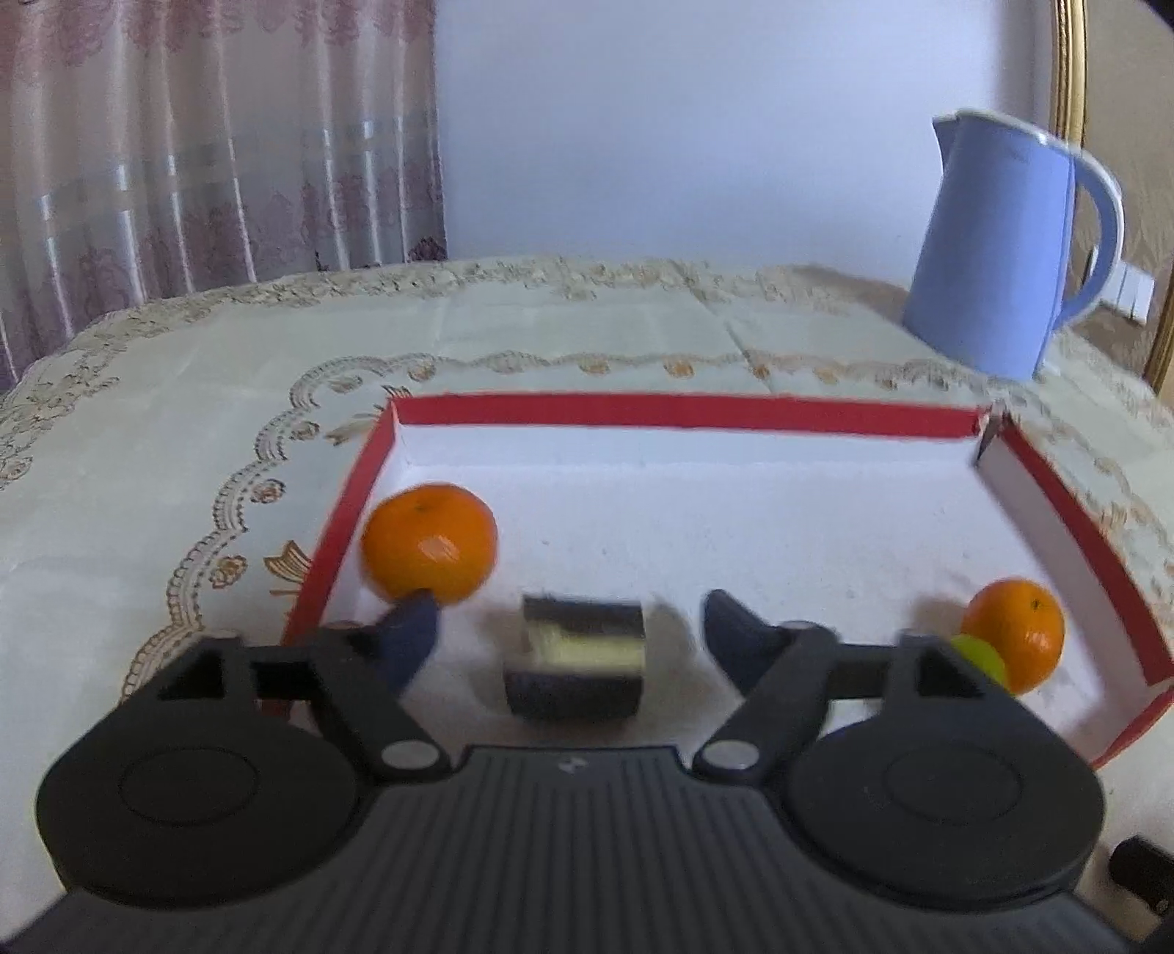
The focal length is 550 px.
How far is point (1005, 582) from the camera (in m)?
0.145
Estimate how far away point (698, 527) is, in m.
0.210
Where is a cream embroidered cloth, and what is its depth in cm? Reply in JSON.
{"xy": [177, 459], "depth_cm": 24.2}
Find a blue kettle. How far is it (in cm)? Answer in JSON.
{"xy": [984, 303], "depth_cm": 35.0}
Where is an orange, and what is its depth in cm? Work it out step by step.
Position in the image: (434, 534)
Endpoints: (361, 544), (497, 544)
Size in the image = 497 − 361 = 136 px
Physical size ≈ 4.3 cm
Depth = focal length × physical size ÷ size in the image = 550 × 4.3 ÷ 136 = 17.4 cm
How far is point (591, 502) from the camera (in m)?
0.220
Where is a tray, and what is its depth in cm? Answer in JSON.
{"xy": [866, 518], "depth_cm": 21.6}
